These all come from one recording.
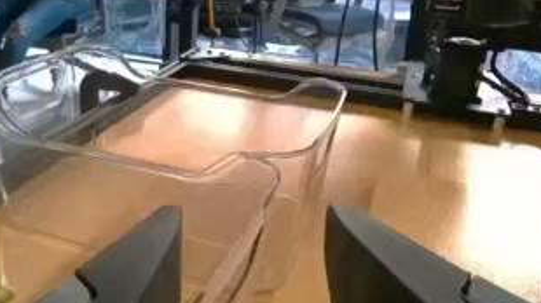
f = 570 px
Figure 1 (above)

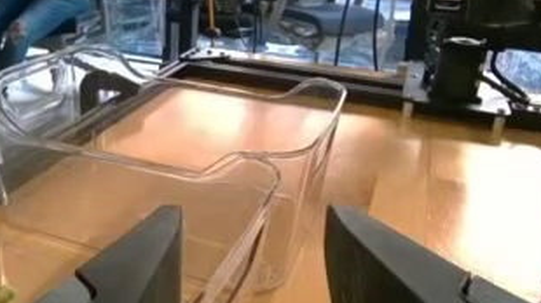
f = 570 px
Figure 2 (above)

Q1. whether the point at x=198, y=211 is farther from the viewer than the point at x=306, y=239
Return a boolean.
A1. false

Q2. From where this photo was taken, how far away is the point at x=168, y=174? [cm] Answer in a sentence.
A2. That's 34.1 centimetres.

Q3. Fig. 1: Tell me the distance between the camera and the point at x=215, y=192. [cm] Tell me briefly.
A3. Somewhere near 34.0 centimetres.

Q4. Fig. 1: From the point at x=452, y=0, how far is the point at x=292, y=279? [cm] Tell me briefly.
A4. About 34.0 centimetres apart.

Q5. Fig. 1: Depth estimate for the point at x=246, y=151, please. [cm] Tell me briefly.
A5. About 59.4 centimetres.

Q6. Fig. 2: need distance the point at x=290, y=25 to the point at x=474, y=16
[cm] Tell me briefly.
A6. Best guess: 283.7 centimetres.

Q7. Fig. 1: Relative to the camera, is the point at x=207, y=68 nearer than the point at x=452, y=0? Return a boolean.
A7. false

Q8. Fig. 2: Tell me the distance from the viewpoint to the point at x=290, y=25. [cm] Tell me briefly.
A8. Depth: 332.8 centimetres.

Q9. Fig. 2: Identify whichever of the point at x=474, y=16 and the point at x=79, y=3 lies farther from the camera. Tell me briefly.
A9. Probably the point at x=79, y=3.

